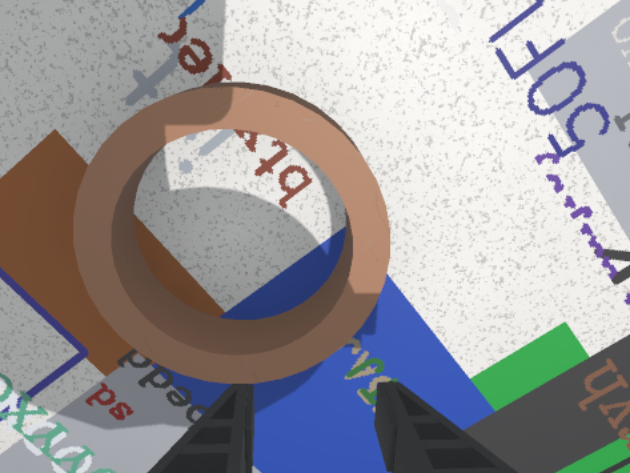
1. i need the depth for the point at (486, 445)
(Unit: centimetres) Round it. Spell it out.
twenty-two centimetres
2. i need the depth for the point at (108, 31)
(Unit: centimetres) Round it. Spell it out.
sixteen centimetres
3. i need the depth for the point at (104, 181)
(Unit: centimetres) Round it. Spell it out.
fifteen centimetres
